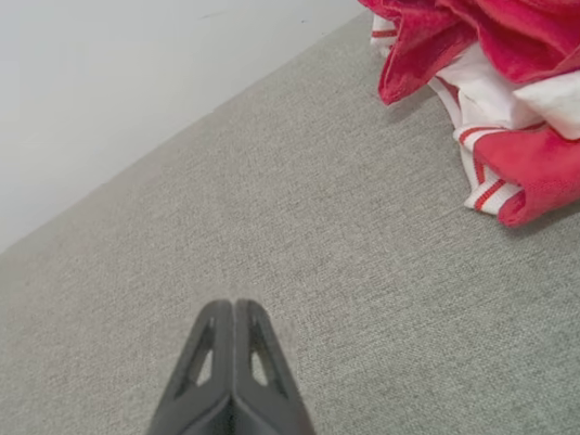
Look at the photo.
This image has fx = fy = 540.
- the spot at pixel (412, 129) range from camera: 25.9 cm
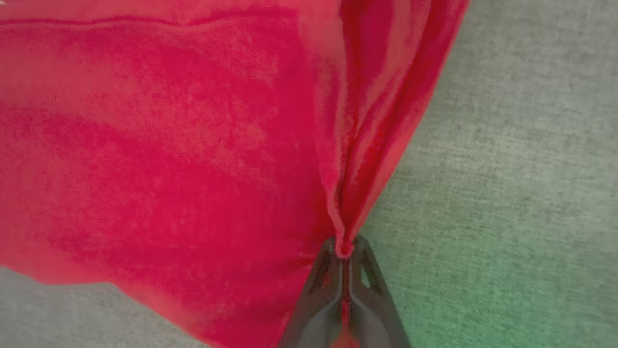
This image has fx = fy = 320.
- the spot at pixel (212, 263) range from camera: 10.4 cm
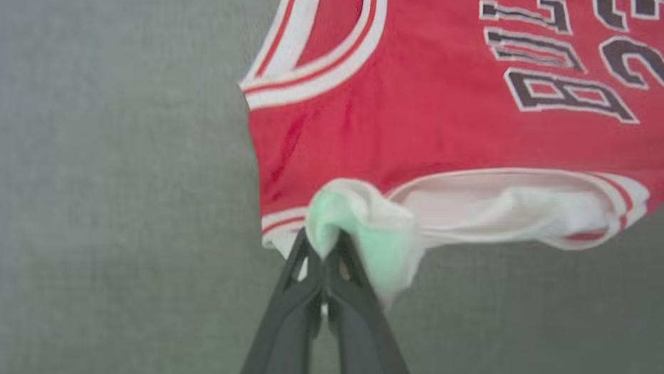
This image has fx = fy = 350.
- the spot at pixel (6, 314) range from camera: 18.9 cm
